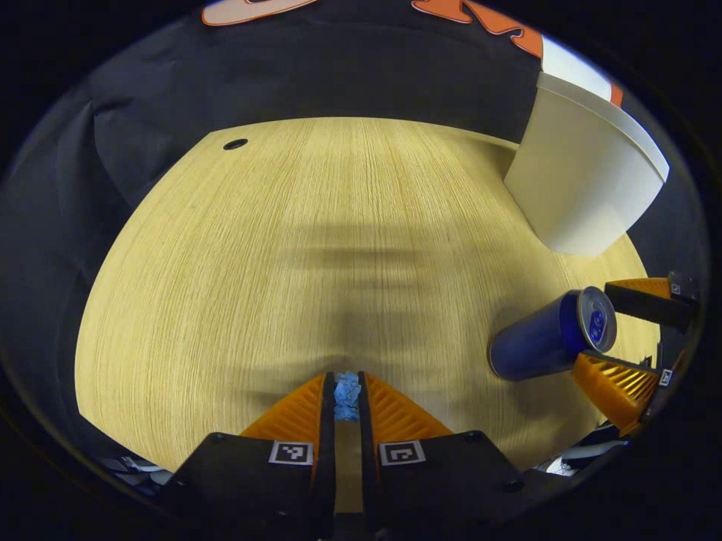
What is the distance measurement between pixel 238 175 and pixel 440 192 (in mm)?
276

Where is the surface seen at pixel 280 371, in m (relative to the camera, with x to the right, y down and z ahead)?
(-0.059, 0.086, 0.157)

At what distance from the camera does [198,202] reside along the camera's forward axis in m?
0.255

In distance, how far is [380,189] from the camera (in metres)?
0.273

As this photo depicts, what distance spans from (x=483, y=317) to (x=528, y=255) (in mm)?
120

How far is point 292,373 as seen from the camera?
0.516 ft

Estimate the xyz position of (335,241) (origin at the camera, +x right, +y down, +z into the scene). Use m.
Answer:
(-0.024, -0.031, 0.226)

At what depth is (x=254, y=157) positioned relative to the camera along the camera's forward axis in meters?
0.312

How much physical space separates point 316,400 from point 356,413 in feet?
0.070

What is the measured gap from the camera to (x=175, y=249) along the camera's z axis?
0.213 metres

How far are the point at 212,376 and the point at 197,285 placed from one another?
9.8 cm

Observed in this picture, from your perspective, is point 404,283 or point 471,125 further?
point 471,125

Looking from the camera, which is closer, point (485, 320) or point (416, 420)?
point (416, 420)

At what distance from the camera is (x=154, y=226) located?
0.762ft

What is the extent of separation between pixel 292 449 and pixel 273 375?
11.0 cm

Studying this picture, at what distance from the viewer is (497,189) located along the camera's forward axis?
0.988ft

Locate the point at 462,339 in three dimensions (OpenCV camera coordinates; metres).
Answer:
(0.084, 0.063, 0.179)

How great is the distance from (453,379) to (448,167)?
1.056 feet

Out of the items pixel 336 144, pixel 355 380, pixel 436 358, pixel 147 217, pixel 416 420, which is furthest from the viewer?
pixel 336 144

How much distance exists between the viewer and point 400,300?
19.5 centimetres

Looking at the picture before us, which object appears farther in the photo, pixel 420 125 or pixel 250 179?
pixel 420 125

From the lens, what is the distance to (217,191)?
0.266 metres

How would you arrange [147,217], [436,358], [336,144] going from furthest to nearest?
[336,144]
[147,217]
[436,358]
